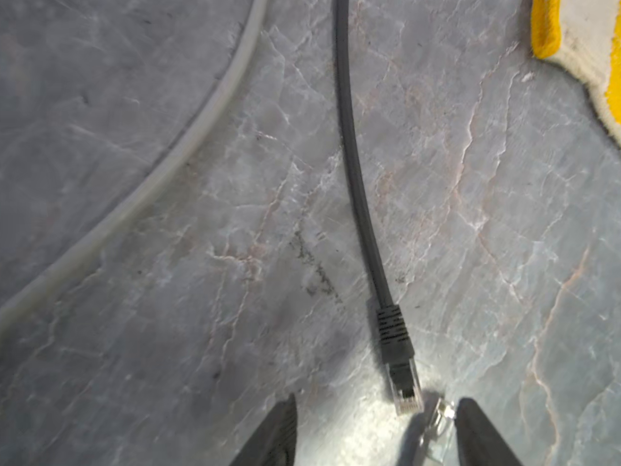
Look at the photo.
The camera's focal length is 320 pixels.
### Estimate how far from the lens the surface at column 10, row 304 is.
12.9 centimeters

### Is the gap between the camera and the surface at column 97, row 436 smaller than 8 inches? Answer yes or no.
Yes

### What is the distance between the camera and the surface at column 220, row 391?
13.2 centimeters

